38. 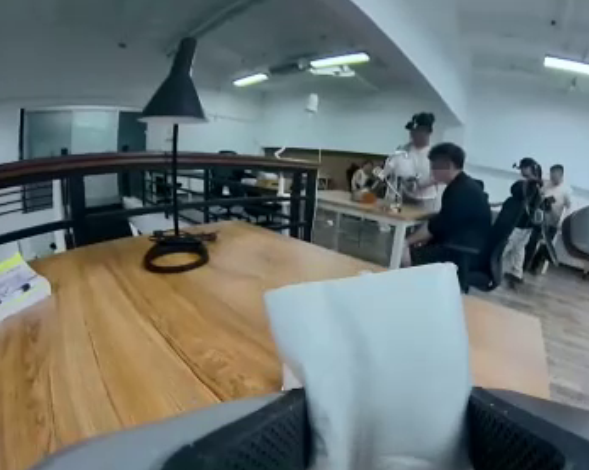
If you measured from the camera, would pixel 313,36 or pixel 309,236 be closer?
Pixel 309,236.
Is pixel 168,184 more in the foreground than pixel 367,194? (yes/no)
No.
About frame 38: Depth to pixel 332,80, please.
5.7 metres.
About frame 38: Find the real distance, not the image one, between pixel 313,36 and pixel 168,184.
3.5 metres.
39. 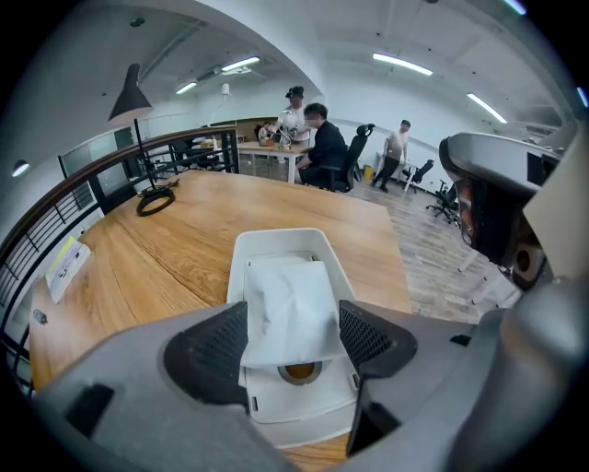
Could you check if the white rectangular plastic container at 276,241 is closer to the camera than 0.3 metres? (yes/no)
Yes.
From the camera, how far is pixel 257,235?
0.2 metres.
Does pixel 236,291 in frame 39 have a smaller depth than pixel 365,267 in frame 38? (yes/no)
Yes.
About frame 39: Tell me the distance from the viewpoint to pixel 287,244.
0.2 metres.
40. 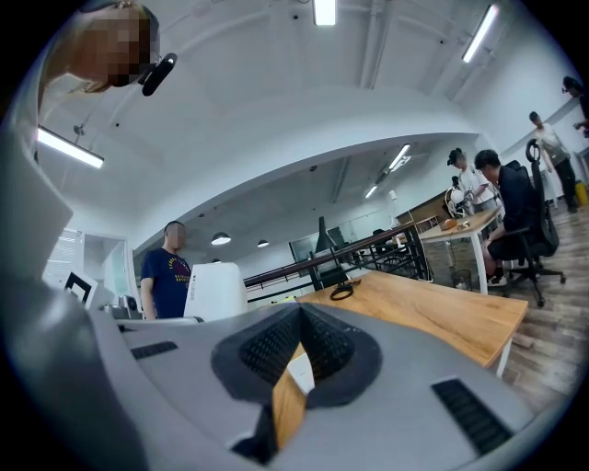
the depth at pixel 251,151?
1.7 metres.
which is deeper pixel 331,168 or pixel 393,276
Pixel 331,168.
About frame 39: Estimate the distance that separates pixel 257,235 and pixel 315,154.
1.5 metres.
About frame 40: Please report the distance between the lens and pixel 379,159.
4.2 metres.
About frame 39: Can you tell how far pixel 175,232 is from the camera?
0.3 metres.
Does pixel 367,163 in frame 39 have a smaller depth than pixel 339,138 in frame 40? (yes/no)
No.
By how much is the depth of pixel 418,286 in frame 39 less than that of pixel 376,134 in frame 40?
0.5 metres.
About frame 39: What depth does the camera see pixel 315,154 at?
1.3 metres.
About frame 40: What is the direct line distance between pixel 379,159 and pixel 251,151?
4.6 metres.
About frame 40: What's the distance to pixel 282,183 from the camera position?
4.4 metres.
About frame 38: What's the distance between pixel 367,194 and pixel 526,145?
3.5 metres.
